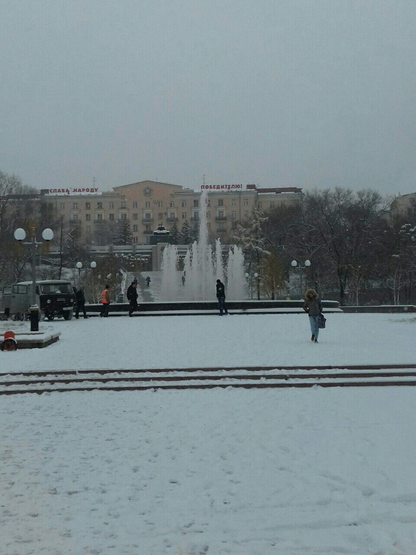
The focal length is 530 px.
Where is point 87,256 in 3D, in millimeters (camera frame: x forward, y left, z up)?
(64812, 14806, 2632)

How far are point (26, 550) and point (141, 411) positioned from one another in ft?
12.7

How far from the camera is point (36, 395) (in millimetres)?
8672

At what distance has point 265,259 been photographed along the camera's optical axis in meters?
45.5

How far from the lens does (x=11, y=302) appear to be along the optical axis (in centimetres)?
2483

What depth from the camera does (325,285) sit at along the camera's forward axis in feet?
177

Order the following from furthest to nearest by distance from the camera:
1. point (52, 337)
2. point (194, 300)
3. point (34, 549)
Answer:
1. point (194, 300)
2. point (52, 337)
3. point (34, 549)

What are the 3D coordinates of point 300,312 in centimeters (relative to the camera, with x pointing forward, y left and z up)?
(2539, -447, -170)

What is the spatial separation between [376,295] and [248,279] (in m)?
14.6

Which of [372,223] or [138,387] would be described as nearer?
[138,387]

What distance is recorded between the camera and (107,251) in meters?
76.9

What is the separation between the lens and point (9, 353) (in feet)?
43.8

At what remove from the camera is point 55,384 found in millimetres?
9453

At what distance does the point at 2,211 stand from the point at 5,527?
5267cm

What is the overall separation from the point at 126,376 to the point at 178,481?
5.10 m

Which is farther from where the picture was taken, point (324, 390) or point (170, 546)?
point (324, 390)

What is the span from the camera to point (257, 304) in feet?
87.2

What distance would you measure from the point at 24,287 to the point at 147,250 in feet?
174

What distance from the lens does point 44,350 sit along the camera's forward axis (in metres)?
13.4

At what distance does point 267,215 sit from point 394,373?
189ft

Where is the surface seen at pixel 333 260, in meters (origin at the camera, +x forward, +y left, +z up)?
(48.78, -11.54, 1.58)

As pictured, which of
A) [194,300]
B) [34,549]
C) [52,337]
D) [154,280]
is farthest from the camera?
[154,280]

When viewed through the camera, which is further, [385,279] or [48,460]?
[385,279]
